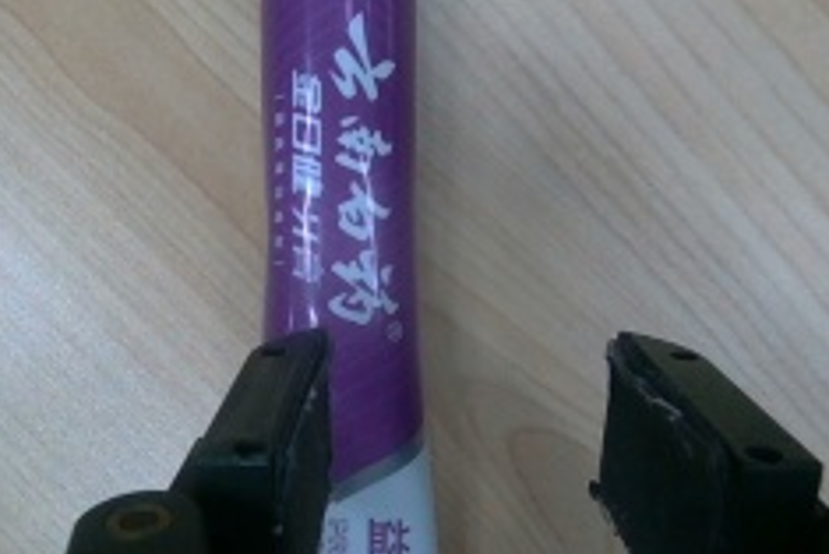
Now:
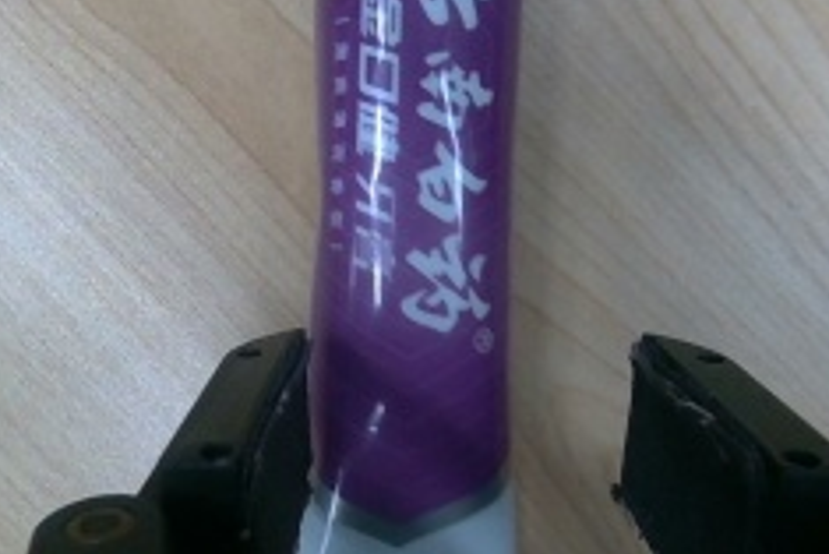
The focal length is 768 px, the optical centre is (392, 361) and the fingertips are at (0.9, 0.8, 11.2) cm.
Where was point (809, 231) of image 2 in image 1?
[657, 249]
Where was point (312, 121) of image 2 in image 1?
[261, 175]
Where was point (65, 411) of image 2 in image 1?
[67, 414]
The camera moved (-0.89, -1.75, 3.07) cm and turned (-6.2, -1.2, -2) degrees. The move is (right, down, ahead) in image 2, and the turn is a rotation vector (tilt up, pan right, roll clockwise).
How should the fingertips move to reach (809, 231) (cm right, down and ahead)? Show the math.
Match in image 1: (657, 249)
Lens distortion: small
Corrected for the turn = (657, 249) rotated by (6.2, 1.2, 2) degrees = (686, 171)
Parallax in x = 686 - 809 = -123 px
Pixels from centre = 686 - 392 = 294 px
Depth = (focal length * move right - pixels from centre * move ahead) / parallax = (768 * (-0.89) - 294 * 3.07) / (-123) = (-683.52 - 902.58) / (-123) = -1586.1 / (-123) = 12.9 cm
Right of the camera = (x - centre x) * depth / focal length = (809 - 392) * 12.9 / 768 = 7.0 cm
Down from the camera = (y - centre y) * depth / focal length = (231 - 361) * 12.9 / 768 = -2.2 cm
Offset = (right, down, depth) - fingertips = (7.0, -2.2, 12.9) - (0.9, 0.8, 11.2) = (6.1, -3.0, 1.7) cm
Between the fingers? no
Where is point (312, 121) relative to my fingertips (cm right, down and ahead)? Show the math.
Match in image 1: (261, 175)
Lens distortion: small
Corrected for the turn = (261, 175) rotated by (6.2, 1.2, 2) degrees = (282, 81)
Parallax in y = 81 - 121 = -40 px
Pixels from centre = 81 - 361 = -280 px
Depth = (focal length * move down - pixels from centre * move ahead) / parallax = (768 * (-1.75) - (-280) * 3.07) / (-40) = (-1344 - (-859.6)) / (-40) = -484.4 / (-40) = 12.1 cm
Right of the camera = (x - centre x) * depth / focal length = (312 - 392) * 12.1 / 768 = -1.3 cm
Down from the camera = (y - centre y) * depth / focal length = (121 - 361) * 12.1 / 768 = -3.8 cm
Offset = (right, down, depth) - fingertips = (-1.3, -3.8, 12.1) - (0.9, 0.8, 11.2) = (-2.2, -4.6, 0.9) cm
Between the fingers? no
